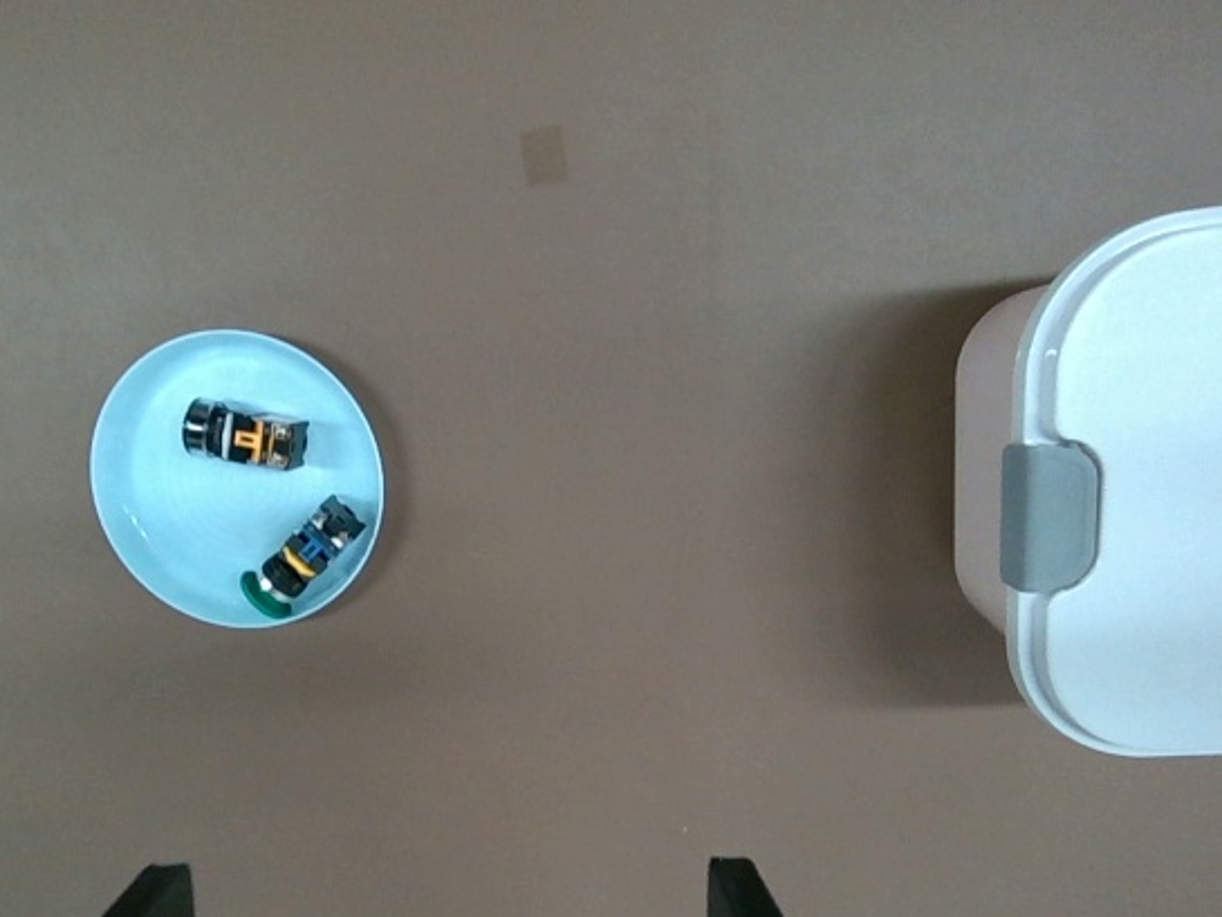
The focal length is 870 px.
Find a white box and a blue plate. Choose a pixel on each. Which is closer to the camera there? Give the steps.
White box: at (1131, 494), depth ≈ 36.3 cm
Blue plate: at (146, 525), depth ≈ 56.3 cm
Comparison: 36.3 < 56.3
Closer to the camera: white box
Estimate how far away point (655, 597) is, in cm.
54.7
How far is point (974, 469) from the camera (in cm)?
46.0
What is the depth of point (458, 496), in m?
0.543
